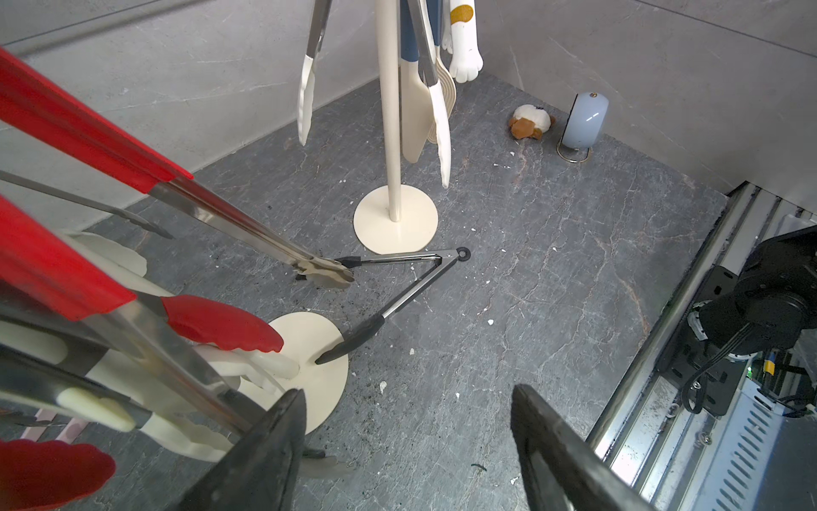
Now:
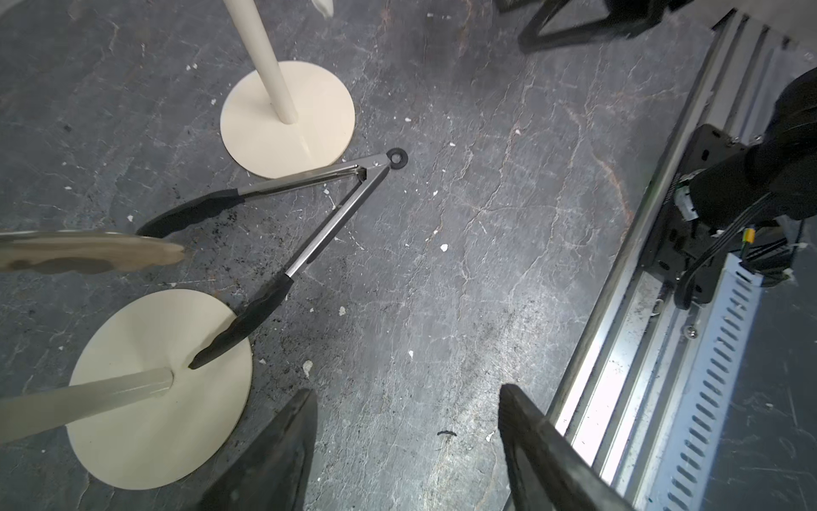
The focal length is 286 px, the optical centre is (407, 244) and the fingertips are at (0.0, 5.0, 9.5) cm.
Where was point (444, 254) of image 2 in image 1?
[490, 326]
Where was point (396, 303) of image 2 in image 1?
[450, 355]
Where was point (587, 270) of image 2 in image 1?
[607, 363]
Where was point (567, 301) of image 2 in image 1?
[588, 385]
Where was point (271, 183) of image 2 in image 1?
[379, 256]
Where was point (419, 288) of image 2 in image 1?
[469, 348]
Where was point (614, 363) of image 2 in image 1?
[630, 448]
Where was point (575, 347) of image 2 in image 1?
[593, 424]
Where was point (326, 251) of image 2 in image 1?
[407, 308]
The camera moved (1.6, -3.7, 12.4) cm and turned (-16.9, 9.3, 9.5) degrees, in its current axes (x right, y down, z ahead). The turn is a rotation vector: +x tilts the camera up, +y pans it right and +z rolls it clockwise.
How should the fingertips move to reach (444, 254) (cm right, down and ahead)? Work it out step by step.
Match in image 1: (490, 326)
Lens distortion: small, but non-square pixels can throw off triangulation
Depth by eye ≈ 27.9 cm
Right of the camera = (x − centre x) × depth ÷ focal length = (444 − 407) × 27.9 ÷ 286 = 3.6 cm
Down from the camera = (y − centre y) × depth ÷ focal length = (254 − 244) × 27.9 ÷ 286 = 1.0 cm
From the fingertips = (right, down, depth) − fingertips = (3.6, 1.0, 27.9) − (0.0, 5.0, 9.5) = (3.6, -4.0, 18.4) cm
Would the fingertips close on that exact spot? no
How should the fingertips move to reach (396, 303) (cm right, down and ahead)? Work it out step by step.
Match in image 1: (450, 355)
Lens distortion: small, but non-square pixels can throw off triangulation
Depth by eye ≈ 26.3 cm
Right of the camera ≈ -1.0 cm
Down from the camera ≈ 5.1 cm
From the fingertips = (right, down, depth) − fingertips = (-1.0, 5.1, 26.3) − (0.0, 5.0, 9.5) = (-1.0, 0.1, 16.8) cm
Would the fingertips close on that exact spot? no
